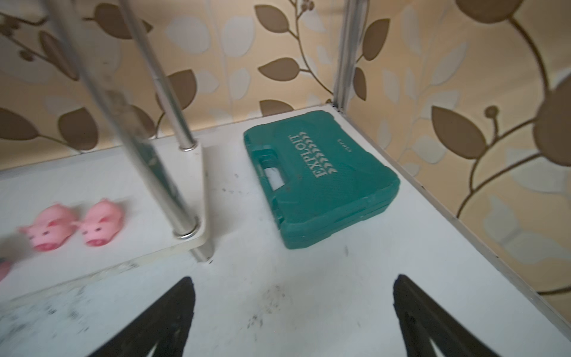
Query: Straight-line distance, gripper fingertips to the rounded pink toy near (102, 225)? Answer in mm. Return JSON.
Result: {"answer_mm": 261}
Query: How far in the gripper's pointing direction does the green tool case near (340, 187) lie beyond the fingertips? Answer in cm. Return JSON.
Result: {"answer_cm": 18.8}
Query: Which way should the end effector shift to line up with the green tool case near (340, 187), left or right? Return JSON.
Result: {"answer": "right"}
